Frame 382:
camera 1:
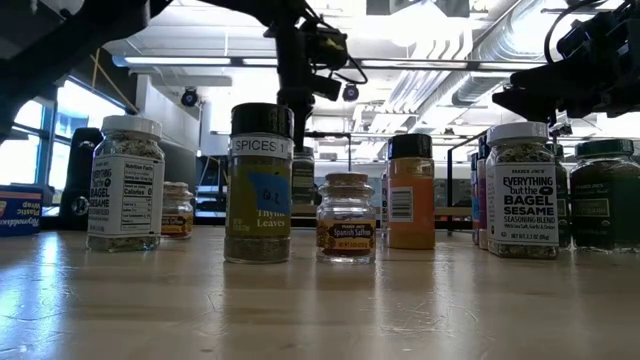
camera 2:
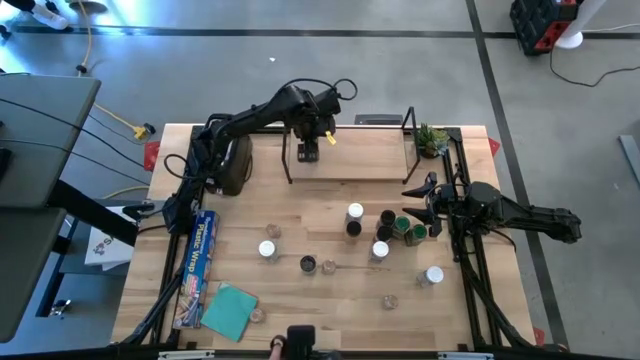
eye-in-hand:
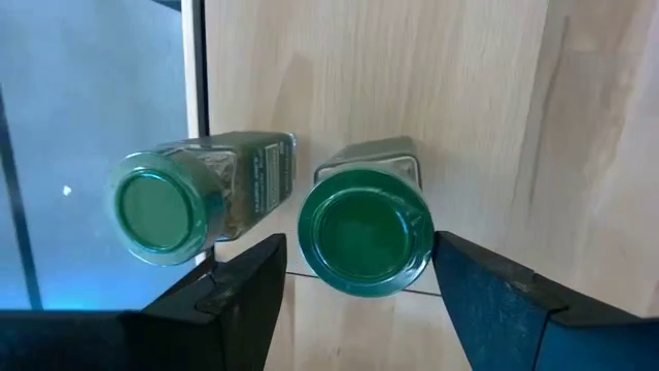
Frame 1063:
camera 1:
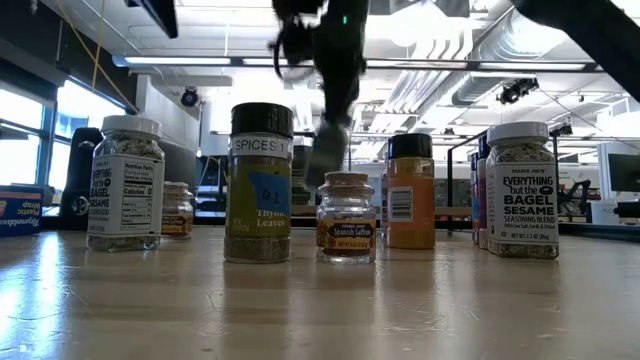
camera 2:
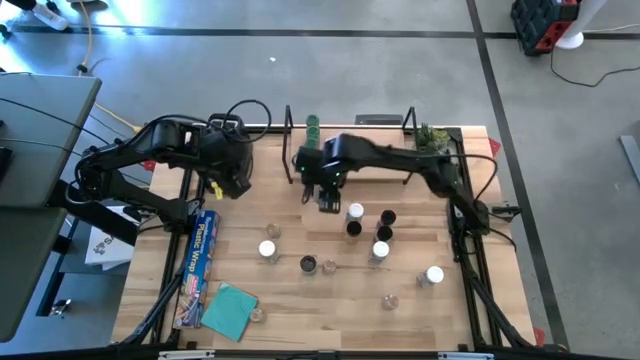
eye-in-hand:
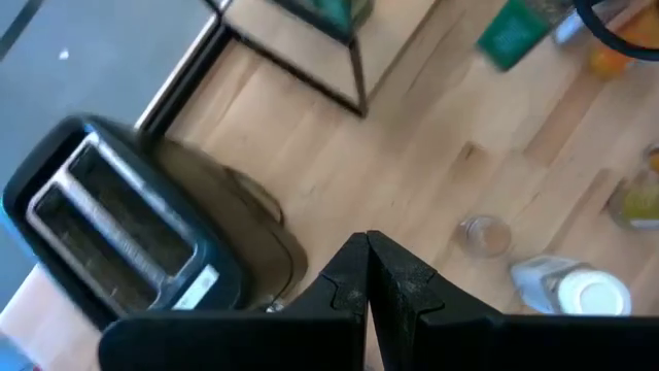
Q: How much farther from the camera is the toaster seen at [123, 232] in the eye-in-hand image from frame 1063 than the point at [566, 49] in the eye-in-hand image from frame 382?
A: 5.4 centimetres
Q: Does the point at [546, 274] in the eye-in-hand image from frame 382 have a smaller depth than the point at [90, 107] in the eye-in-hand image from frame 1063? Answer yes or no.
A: yes
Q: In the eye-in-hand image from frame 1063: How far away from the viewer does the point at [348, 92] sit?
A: about 35.3 centimetres
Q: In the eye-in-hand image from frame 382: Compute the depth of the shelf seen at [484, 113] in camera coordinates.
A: about 18.5 centimetres
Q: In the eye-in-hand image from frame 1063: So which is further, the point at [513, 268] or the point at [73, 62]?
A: the point at [73, 62]
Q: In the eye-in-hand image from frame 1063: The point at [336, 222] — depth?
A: about 38.7 centimetres
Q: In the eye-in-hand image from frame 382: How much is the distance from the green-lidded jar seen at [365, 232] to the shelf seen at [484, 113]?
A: about 12.3 centimetres
